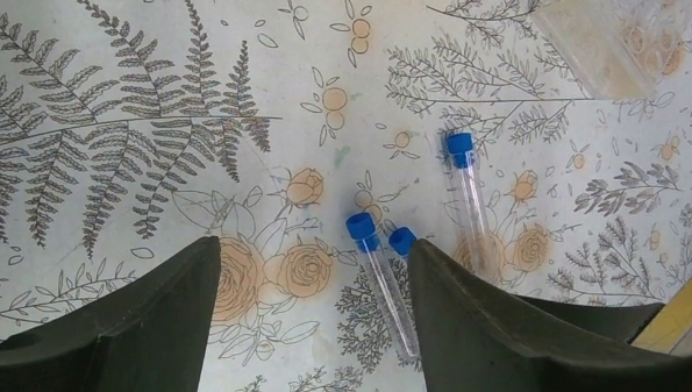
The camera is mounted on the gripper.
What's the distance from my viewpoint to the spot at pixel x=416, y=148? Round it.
Roughly 26 centimeters.

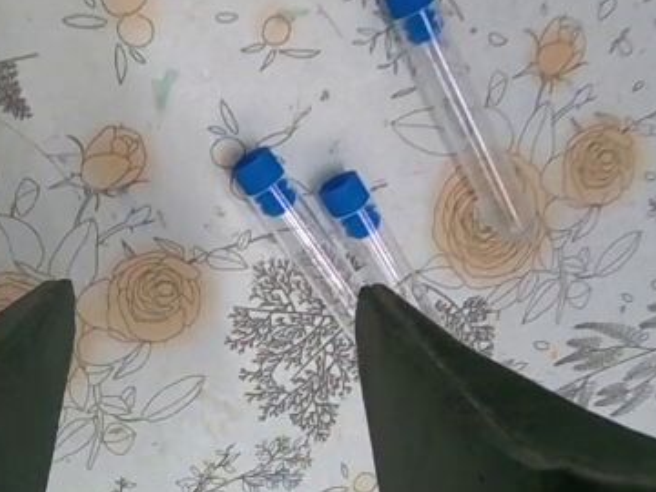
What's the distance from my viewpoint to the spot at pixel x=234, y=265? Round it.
Roughly 22 centimeters.

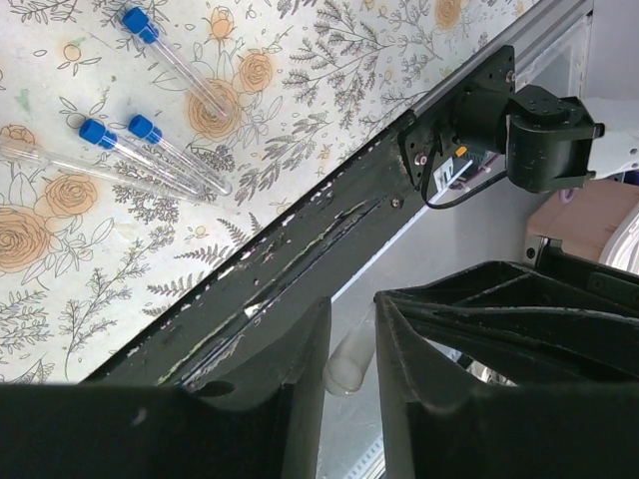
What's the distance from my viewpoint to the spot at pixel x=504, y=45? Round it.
Roughly 48 centimeters.

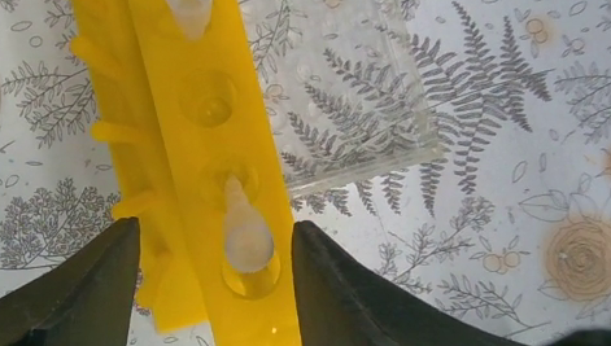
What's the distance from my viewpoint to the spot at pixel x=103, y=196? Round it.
Roughly 28 centimeters.

